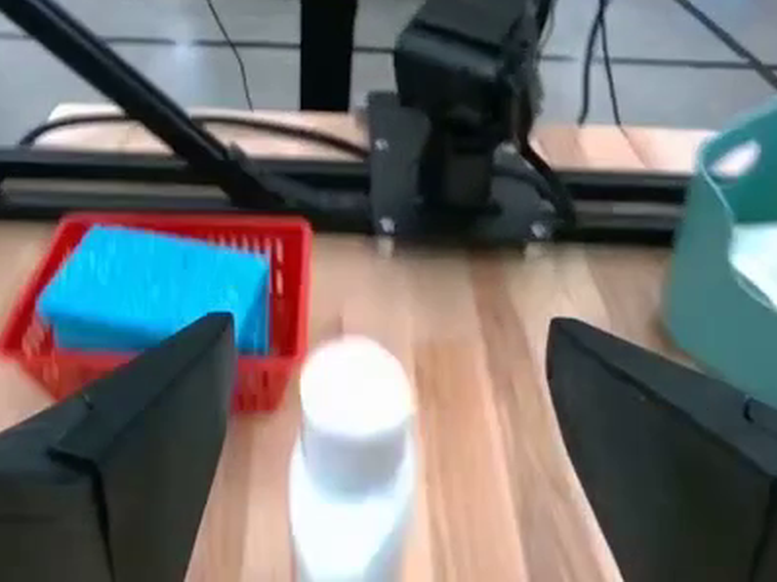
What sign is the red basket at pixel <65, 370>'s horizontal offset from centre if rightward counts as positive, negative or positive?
negative

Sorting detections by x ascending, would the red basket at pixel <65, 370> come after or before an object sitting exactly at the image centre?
before

